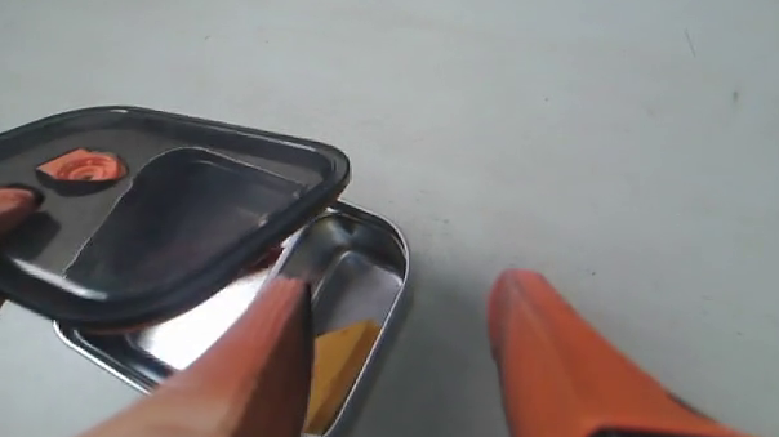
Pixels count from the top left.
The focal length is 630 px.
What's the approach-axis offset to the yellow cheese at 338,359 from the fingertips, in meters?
0.218 meters ahead.
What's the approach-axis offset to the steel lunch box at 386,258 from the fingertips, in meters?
0.283 meters ahead.
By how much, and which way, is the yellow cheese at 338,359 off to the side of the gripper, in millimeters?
I'd say 41 millimeters left.
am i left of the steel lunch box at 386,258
Nope
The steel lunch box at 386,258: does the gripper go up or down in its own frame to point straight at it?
Go down.
